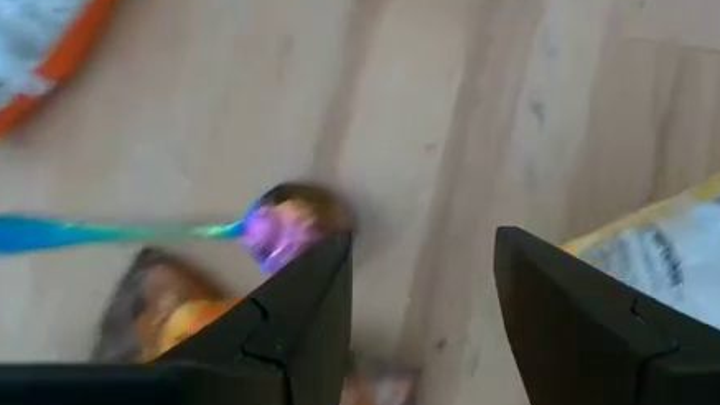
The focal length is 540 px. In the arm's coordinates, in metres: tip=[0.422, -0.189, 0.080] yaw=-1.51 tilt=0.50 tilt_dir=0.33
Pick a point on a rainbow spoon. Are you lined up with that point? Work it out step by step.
Rainbow spoon: at (297, 213)
Where the gripper would land: (433, 236)
Error right in the picture ~ -0.049 m
Error up in the picture ~ 0.008 m
Picture right, in the arm's axes = (cos(yaw), sin(yaw)) = (cos(-1.51), sin(-1.51)) = (0.061, -0.998)
Picture up, in the arm's axes = (-sin(yaw), cos(yaw)) = (0.998, 0.061)
Move = error right * picture right + error up * picture up = -0.049 * (0.061, -0.998) + 0.008 * (0.998, 0.061) = (0.005, 0.049) m
Target = tip + move = (0.422, -0.189) + (0.005, 0.049) = (0.427, -0.140) m
Distance to move = sqrt(0.005**2 + 0.049**2) = 0.049 m
Lined up (within 0.02 m)? 0.049 >= 0.02, so no
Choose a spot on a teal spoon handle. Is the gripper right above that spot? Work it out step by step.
Teal spoon handle: at (12, 234)
Where the gripper would land: (433, 236)
Error right in the picture ~ -0.181 m
Error up in the picture ~ 0.000 m
Picture right, in the arm's axes = (cos(yaw), sin(yaw)) = (cos(-1.51), sin(-1.51)) = (0.061, -0.998)
Picture up, in the arm's axes = (-sin(yaw), cos(yaw)) = (0.998, 0.061)
Move = error right * picture right + error up * picture up = -0.181 * (0.061, -0.998) + 0.000 * (0.998, 0.061) = (-0.011, 0.181) m
Target = tip + move = (0.422, -0.189) + (-0.011, 0.181) = (0.411, -0.008) m
Distance to move = sqrt((-0.011)**2 + 0.181**2) = 0.181 m
Lined up (within 0.02 m)? 0.181 >= 0.02, so no
